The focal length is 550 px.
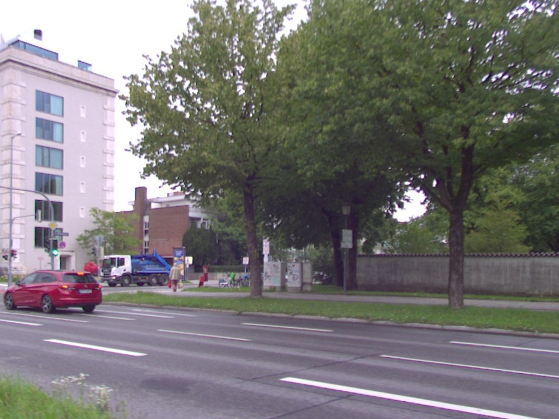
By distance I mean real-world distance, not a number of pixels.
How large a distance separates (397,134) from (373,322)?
5.37m

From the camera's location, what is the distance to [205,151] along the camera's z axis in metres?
19.5

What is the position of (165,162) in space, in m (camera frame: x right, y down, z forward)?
(-4.25, -1.67, 20.41)

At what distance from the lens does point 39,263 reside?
56.0 metres

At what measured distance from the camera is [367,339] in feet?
41.0

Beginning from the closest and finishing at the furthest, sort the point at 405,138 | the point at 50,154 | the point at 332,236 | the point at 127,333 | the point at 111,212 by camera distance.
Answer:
1. the point at 127,333
2. the point at 405,138
3. the point at 332,236
4. the point at 50,154
5. the point at 111,212

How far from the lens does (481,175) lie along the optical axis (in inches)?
697

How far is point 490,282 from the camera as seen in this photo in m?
27.7

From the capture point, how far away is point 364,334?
13254mm

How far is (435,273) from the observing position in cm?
2930

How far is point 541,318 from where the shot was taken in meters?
15.6

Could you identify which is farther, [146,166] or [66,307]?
[146,166]

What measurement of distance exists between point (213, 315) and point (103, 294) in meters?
3.84

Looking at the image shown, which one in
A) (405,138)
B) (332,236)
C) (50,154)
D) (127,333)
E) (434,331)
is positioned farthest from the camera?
(50,154)

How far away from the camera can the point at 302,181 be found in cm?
2172

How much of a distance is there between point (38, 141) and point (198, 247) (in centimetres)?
2346

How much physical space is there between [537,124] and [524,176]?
40.7 meters

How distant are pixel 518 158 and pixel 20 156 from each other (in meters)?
49.5

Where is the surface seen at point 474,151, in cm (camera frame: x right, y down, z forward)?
(574, -165, 1709)

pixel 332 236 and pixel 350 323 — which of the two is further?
pixel 332 236

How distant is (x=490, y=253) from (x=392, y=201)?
605 centimetres

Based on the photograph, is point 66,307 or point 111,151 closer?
point 66,307

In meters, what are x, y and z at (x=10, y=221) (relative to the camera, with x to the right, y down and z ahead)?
(-22.72, 0.92, 45.06)
